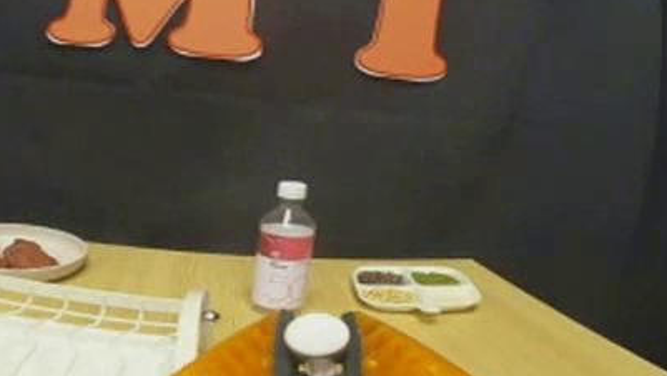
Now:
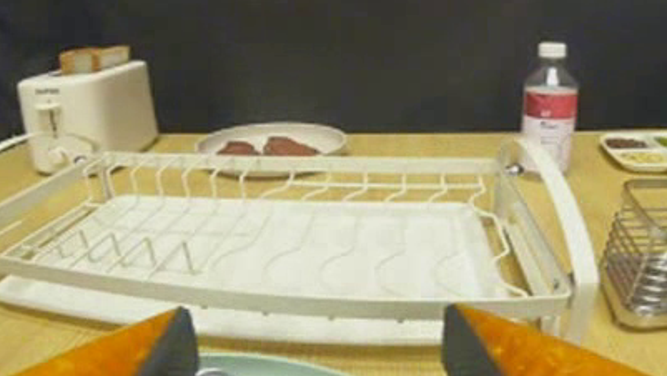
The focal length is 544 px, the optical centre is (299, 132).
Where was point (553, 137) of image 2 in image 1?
[282, 277]
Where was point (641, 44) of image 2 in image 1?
[416, 175]
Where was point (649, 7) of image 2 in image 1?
[435, 140]
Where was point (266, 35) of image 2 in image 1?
[36, 130]
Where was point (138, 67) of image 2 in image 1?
out of view
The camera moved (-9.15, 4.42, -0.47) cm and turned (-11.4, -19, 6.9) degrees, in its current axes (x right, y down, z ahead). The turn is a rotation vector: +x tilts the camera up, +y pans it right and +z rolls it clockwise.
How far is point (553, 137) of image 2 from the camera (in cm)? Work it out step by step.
In image 1: (282, 277)
Lens distortion: too large to triangulate
Depth by eye ~ 56.4 cm
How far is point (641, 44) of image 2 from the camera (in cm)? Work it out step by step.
In image 1: (416, 175)
Lens distortion: too large to triangulate
Depth by eye ~ 74.8 cm
